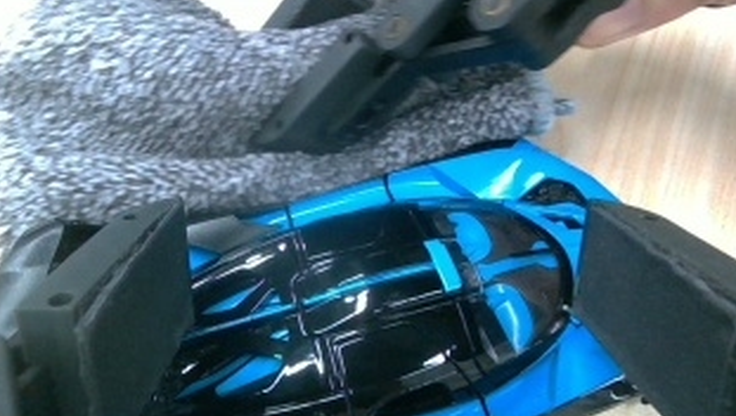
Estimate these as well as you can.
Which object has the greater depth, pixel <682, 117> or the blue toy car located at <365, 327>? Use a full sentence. Of the two, pixel <682, 117> and the blue toy car located at <365, 327>, the farther is pixel <682, 117>.
